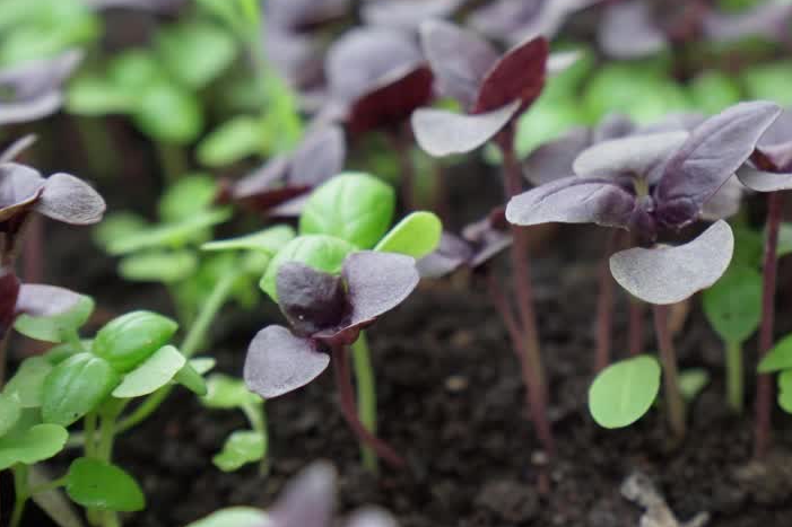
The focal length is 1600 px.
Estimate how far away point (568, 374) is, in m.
0.213
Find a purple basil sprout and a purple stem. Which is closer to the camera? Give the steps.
Purple basil sprout: at (775, 182), depth ≈ 17.3 cm
Purple stem: at (525, 304), depth ≈ 19.6 cm
Depths: 17.3 < 19.6
Closer: purple basil sprout
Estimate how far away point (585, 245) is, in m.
0.247
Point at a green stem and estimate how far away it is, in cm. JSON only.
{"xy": [186, 347], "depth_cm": 19.9}
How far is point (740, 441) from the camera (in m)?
0.201
